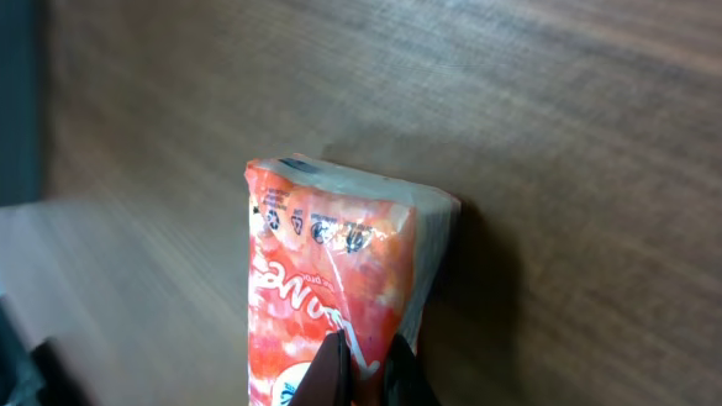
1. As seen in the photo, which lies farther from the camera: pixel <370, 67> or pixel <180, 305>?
pixel <180, 305>
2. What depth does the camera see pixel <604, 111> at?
7 cm
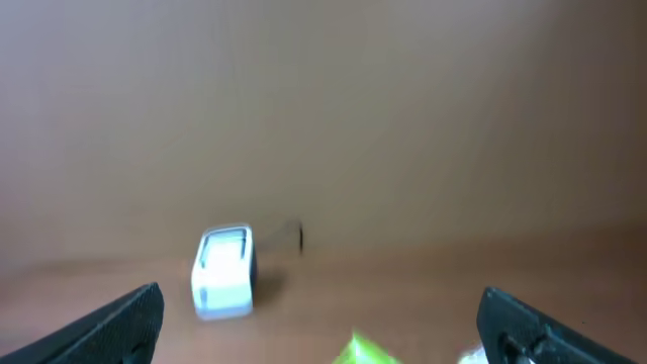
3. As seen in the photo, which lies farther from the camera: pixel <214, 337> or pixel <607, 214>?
pixel <607, 214>
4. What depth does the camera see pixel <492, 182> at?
60 cm
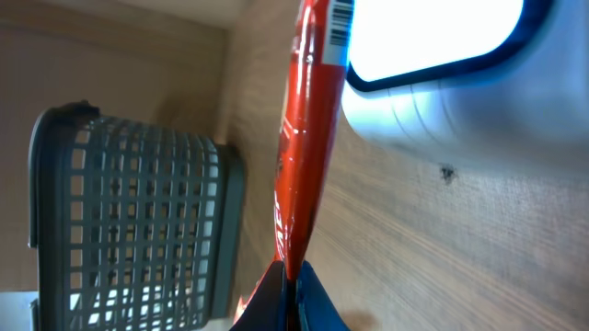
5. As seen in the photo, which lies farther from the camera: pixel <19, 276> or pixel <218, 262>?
pixel <19, 276>
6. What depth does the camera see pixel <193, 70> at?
79 cm
